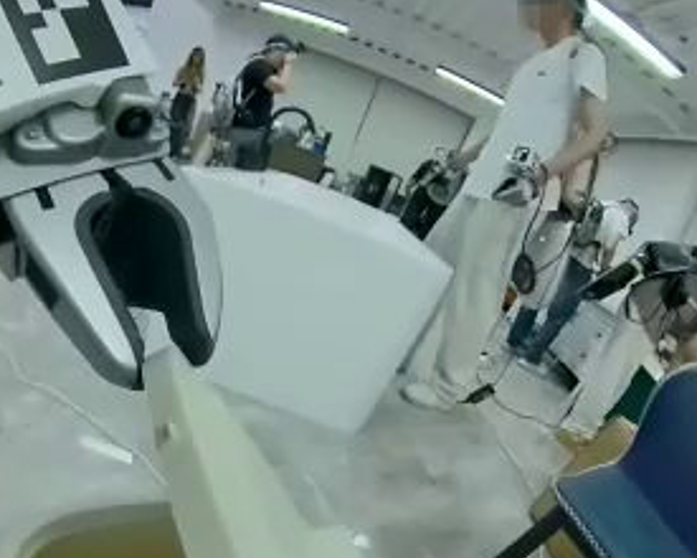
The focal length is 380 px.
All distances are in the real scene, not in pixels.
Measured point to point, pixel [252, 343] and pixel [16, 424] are 663 millimeters apart.
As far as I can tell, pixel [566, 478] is 599 millimeters from the camera.
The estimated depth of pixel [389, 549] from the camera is 777 millimeters.
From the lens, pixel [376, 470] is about 1043 millimeters away.
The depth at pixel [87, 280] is 147 millimeters.
